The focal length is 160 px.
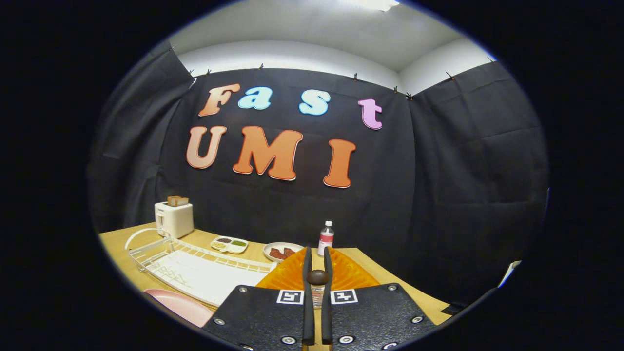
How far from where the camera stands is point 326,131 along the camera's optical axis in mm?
859

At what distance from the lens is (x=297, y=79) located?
0.881m

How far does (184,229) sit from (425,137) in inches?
57.53

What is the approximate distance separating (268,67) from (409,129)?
1217 millimetres

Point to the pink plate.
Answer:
(183,304)

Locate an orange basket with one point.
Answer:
[348, 274]

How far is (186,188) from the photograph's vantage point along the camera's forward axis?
27.95 inches

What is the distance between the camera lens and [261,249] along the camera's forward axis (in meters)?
0.621

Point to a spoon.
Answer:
(317, 277)

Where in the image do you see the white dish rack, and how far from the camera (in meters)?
[195, 265], 0.320 meters

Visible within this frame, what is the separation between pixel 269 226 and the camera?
0.762m

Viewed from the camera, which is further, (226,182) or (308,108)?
(308,108)

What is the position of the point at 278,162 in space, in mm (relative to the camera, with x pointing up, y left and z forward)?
(117, 192, 802)

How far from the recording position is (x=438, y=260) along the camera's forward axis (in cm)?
57.1

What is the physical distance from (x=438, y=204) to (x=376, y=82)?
1.188m

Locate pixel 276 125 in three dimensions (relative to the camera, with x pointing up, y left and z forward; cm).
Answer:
(36.1, 22.2, 82.3)

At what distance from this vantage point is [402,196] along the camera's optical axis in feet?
2.841

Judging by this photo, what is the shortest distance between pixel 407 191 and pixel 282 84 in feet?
3.735

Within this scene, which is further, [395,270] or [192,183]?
[395,270]

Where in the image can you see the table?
[120,241]

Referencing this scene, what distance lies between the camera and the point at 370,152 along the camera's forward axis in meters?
0.884
